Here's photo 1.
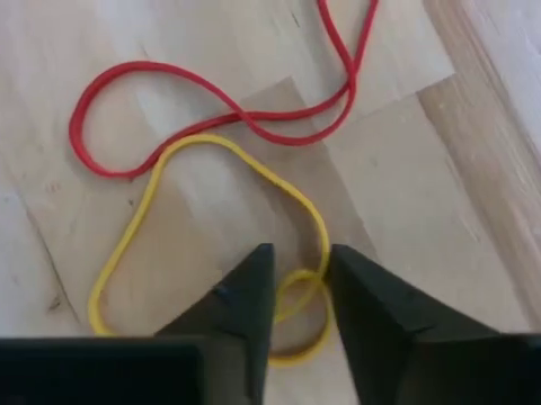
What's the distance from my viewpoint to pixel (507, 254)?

Approx. 96 millimeters

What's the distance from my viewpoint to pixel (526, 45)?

Approx. 92 millimeters

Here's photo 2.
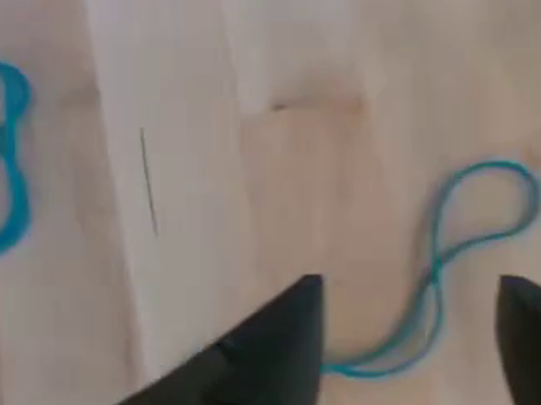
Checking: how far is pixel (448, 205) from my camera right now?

Approx. 180 millimeters

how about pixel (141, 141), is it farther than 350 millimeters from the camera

No

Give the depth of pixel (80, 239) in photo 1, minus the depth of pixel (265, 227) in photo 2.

-99 millimeters

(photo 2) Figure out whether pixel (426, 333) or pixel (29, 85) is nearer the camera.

Pixel (426, 333)

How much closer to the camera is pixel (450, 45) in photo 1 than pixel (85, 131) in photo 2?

107 millimeters

